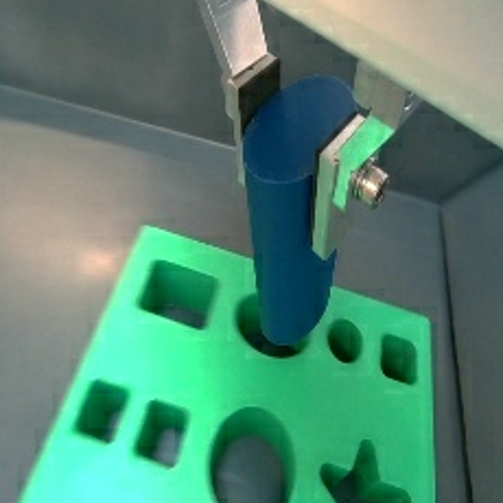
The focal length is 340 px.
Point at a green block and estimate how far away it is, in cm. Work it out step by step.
Pixel: (176, 353)
Edges: (71, 389), (431, 389)
Size in the image = 431 - 71 = 360 px
Real size ≈ 23.6 cm
Depth = focal length * real size / size in the image = 340 * 23.6 / 360 = 22.3 cm
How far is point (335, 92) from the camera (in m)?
0.13
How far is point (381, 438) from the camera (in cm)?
21.7
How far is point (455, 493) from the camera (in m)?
0.25
